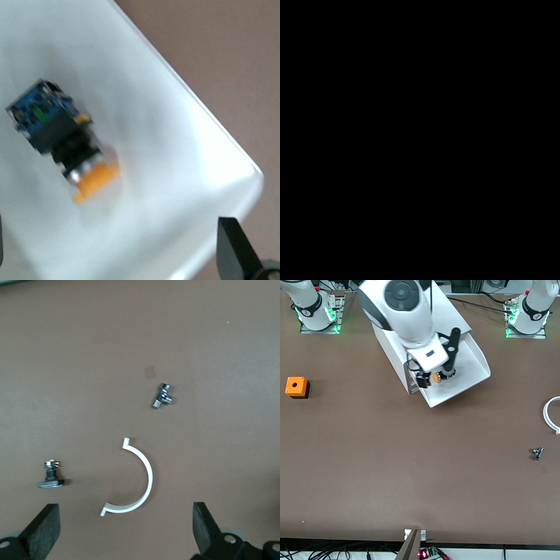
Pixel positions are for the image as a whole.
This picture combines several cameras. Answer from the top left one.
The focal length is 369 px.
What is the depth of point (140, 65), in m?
0.27
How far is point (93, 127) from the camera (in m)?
0.28
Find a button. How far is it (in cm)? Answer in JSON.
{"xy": [62, 138], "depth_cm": 24.7}
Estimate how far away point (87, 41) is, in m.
0.28
